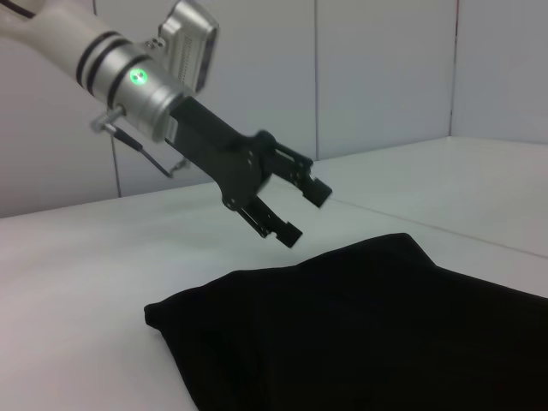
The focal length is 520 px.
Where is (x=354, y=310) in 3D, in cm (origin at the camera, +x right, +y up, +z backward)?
(5.9, -8.1, -40.7)

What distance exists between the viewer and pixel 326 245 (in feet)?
1.823

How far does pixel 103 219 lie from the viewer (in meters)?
0.692

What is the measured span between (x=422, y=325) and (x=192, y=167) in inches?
24.21

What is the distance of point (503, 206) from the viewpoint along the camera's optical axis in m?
0.671

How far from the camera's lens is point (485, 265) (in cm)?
48.4

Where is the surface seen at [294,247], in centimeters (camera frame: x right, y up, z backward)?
(1.6, -4.4, -55.4)

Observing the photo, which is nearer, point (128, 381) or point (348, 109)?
point (128, 381)

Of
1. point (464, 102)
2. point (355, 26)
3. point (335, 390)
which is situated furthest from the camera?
point (464, 102)

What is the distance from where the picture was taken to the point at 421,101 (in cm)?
117.7

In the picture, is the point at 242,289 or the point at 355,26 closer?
the point at 242,289

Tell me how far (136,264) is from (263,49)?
0.545m

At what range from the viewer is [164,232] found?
2.048 feet

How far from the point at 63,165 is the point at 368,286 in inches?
22.05

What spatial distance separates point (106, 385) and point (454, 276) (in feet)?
0.969

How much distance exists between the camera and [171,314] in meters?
0.406

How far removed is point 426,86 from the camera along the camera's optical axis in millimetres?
1175

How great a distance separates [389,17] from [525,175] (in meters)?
0.442

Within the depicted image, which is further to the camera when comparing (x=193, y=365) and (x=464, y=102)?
(x=464, y=102)

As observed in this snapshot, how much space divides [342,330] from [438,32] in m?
0.963

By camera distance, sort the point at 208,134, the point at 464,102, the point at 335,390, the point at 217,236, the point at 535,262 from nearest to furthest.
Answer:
the point at 335,390
the point at 208,134
the point at 535,262
the point at 217,236
the point at 464,102

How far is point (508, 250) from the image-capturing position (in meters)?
0.522

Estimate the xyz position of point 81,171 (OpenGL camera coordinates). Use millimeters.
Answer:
(-309, 55, -819)
